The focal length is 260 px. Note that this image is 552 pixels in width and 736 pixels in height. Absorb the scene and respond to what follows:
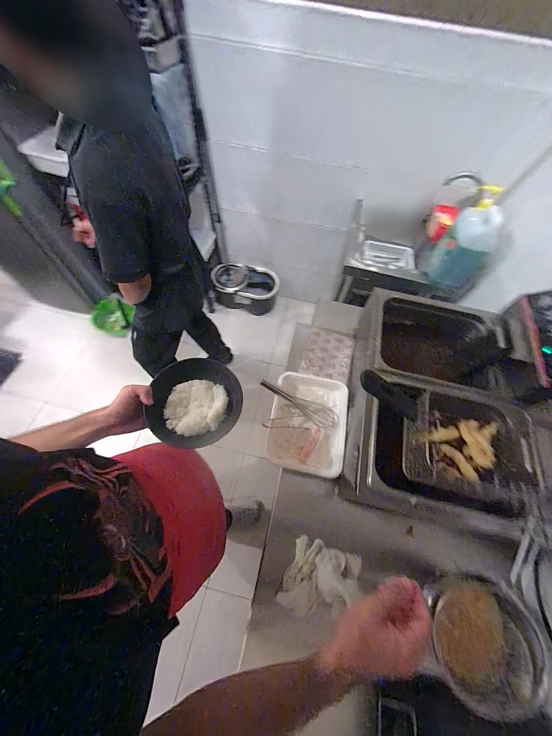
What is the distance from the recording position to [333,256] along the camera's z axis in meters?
1.803

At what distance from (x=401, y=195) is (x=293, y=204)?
0.625 meters

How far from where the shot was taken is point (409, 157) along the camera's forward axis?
1.184 meters

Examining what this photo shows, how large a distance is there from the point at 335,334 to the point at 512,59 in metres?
0.943

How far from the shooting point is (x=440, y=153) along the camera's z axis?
1.094 meters

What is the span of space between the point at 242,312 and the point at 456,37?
1.622 metres

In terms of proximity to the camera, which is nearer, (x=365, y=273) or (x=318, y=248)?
(x=365, y=273)

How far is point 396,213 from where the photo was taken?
1.437m

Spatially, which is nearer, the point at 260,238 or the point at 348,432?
the point at 348,432

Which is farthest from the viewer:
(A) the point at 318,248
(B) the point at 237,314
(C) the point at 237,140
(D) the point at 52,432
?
(B) the point at 237,314

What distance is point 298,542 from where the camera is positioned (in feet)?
2.015

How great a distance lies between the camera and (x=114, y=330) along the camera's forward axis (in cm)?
204.2

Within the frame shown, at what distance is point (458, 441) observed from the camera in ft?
1.843

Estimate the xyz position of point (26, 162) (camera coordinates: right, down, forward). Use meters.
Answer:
(-1.269, -1.047, 1.304)

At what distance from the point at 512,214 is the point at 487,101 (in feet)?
1.309

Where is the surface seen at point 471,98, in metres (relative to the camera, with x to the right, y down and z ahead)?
(0.678, -0.932, 0.888)

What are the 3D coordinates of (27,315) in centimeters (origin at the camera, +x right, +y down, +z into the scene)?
(-198.8, -42.3, 205.6)

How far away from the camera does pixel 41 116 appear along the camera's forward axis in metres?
1.152

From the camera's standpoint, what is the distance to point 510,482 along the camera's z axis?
50.7 cm

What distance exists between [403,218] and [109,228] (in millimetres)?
1481

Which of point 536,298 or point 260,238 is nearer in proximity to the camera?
point 536,298

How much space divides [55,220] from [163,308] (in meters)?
0.812

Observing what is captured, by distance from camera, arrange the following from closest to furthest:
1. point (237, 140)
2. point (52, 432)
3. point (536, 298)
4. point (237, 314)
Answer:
1. point (52, 432)
2. point (536, 298)
3. point (237, 140)
4. point (237, 314)
